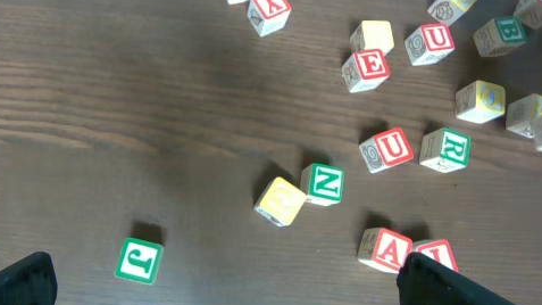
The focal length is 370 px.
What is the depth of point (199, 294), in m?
0.310
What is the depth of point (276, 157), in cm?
34.8
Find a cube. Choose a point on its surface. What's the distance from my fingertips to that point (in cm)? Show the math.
Where the fingertips would meet: pixel (220, 275), depth ≈ 9.5 cm
Cube: pixel (480, 97), depth ≈ 35.1 cm
Ahead = object depth - fingertip depth = 35.1 - 9.5 = 25.6 cm
Right of the fingertips ≈ 24.6 cm
Down from the fingertips ≈ -7.9 cm
Straight-line distance = √(ahead² + right² + down²) = √(25.6² + 24.6² + (-7.9)²) = 36.4 cm
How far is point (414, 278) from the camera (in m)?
0.086
